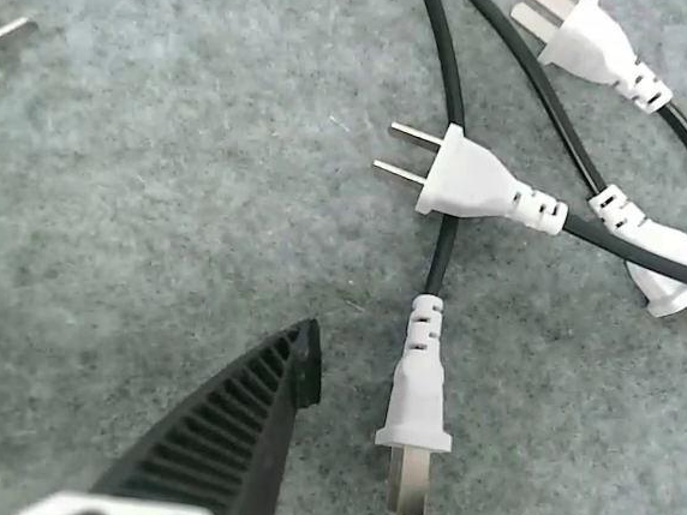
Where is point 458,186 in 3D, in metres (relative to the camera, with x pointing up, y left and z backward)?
(0.019, -0.031, -0.146)

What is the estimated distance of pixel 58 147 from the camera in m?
0.152

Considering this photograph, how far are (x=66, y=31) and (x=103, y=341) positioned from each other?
9.1 centimetres

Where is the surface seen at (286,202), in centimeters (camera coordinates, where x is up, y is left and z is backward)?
(1.6, 1.6, -15.5)

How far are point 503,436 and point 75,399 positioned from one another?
0.368 feet

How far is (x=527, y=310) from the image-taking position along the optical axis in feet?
0.509

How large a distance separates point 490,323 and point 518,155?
5.3 cm

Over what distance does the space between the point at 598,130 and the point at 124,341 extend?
154 mm

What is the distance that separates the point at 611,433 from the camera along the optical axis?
0.150m

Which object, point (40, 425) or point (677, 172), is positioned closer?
point (40, 425)

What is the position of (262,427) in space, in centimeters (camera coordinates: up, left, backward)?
(-3.1, 1.5, -10.0)

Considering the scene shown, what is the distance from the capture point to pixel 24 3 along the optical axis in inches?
6.35

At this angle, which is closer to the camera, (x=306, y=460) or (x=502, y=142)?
(x=306, y=460)

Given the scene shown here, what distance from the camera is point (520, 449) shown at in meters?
0.147

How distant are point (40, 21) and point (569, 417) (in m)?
0.190

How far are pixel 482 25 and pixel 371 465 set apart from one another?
139mm

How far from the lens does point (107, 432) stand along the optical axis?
13.8 centimetres

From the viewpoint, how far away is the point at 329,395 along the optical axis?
0.476 ft

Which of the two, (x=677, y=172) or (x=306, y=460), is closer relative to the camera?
(x=306, y=460)

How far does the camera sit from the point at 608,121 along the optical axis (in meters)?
0.171

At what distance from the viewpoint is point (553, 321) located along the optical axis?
0.509 feet
